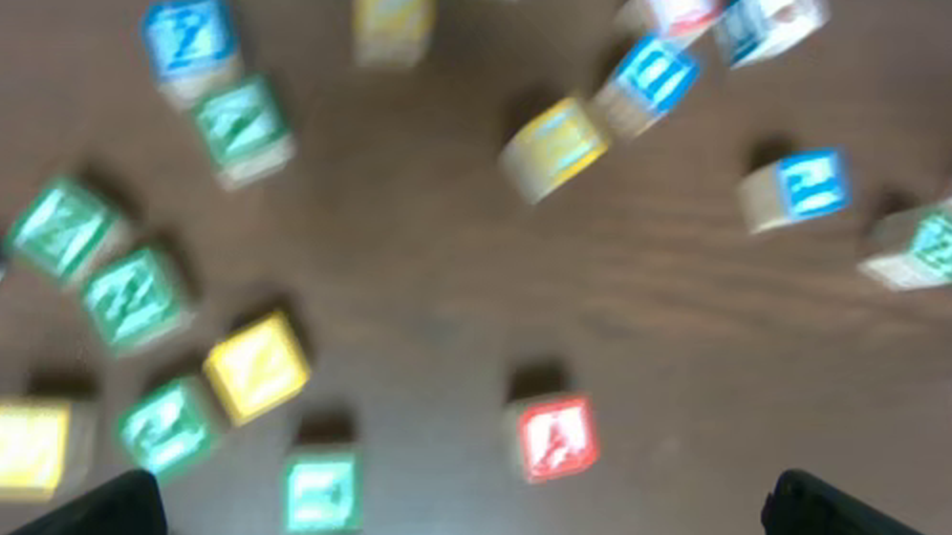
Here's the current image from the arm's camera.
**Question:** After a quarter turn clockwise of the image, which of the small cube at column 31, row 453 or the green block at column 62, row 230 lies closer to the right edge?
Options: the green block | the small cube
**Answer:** the green block

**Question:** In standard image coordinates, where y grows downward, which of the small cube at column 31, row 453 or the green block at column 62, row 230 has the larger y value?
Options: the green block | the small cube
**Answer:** the small cube

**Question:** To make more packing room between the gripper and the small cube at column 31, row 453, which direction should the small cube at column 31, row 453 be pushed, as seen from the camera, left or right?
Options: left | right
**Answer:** left

